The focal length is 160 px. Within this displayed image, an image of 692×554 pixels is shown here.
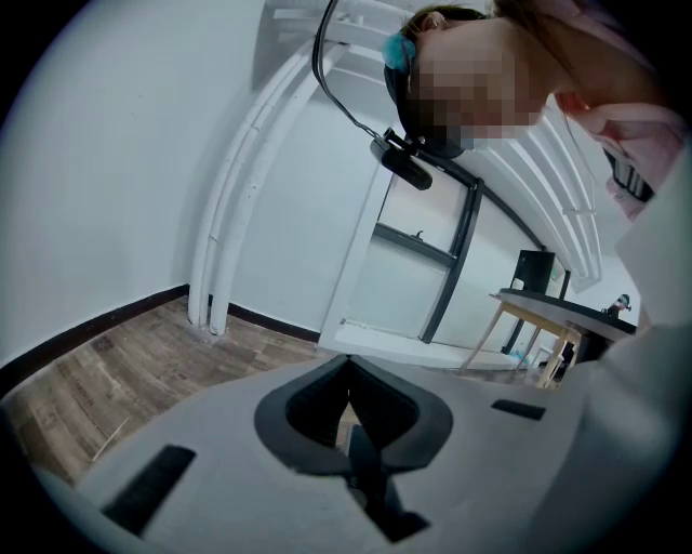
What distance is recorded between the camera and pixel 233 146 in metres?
0.577

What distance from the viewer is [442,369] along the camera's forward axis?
45.57 inches

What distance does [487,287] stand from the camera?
145.2 centimetres

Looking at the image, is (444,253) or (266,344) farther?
(444,253)

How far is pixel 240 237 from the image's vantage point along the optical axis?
68.8 centimetres

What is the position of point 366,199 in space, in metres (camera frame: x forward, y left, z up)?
(0.909, -0.129, 0.452)

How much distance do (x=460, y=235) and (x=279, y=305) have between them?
1.624 metres

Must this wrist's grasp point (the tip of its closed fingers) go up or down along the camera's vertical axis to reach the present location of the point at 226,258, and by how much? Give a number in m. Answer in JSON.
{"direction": "up", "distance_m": 0.138}

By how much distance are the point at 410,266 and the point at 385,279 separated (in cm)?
24.6

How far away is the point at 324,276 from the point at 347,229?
1.011ft

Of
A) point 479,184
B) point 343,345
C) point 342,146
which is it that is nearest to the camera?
point 342,146

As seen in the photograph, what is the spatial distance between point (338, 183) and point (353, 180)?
86 millimetres

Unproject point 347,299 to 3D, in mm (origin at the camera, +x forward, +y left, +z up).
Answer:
(998, -21, -145)

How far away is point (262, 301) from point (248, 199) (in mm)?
617

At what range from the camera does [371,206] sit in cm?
91.1

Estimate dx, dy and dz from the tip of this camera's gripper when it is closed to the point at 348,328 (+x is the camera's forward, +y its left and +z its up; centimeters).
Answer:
(114.6, -2.7, -36.5)

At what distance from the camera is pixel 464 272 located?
4.529 feet

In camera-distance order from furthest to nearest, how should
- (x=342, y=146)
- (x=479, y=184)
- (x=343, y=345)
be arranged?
(x=479, y=184) > (x=343, y=345) > (x=342, y=146)

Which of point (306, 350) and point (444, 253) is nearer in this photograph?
point (306, 350)

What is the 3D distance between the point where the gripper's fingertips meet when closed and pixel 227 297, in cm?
88.5

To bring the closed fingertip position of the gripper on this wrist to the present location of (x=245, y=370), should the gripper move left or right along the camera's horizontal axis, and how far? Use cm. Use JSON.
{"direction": "left", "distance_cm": 46.4}

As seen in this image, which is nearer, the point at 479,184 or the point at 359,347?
the point at 359,347

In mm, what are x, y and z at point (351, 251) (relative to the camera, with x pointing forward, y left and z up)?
(949, -45, 143)

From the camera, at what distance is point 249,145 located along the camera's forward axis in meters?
0.598

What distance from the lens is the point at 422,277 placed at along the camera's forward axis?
1.361 m

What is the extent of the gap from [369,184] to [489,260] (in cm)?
153.3

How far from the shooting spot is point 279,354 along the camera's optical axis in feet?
2.708
